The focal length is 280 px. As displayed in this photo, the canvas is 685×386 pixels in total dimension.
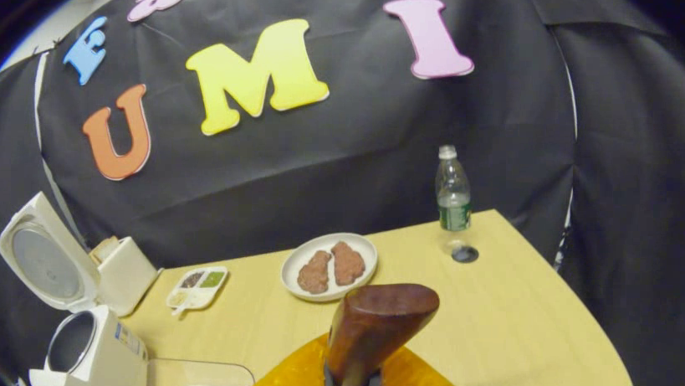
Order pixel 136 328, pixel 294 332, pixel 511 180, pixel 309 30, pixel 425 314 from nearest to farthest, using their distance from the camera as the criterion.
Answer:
1. pixel 425 314
2. pixel 294 332
3. pixel 136 328
4. pixel 309 30
5. pixel 511 180

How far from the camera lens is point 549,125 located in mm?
610

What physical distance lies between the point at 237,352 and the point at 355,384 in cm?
38.1

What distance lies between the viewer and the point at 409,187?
0.701m

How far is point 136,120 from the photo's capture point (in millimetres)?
621

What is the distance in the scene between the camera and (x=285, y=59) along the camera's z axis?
0.613m

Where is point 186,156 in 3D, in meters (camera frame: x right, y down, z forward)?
(-0.441, -0.135, 0.669)

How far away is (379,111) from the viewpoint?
64.2 cm

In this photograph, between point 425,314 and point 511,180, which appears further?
point 511,180

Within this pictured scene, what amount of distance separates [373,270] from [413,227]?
0.191 meters

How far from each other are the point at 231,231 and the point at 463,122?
735 mm

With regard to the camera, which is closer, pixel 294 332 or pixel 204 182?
pixel 294 332

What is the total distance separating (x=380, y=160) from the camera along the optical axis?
2.234ft

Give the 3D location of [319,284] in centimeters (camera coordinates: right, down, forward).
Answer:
(-4.4, 19.1, 47.0)

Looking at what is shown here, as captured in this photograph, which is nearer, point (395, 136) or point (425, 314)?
point (425, 314)

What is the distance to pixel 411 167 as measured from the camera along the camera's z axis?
0.684 metres

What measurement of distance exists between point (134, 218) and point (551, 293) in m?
1.113

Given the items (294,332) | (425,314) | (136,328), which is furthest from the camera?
(136,328)

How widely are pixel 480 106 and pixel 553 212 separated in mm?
481

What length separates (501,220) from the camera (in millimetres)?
533

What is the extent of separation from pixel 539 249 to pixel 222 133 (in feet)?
3.630

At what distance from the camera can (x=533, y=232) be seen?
732 millimetres

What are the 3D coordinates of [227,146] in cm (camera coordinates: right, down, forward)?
(-31.0, -15.0, 67.1)
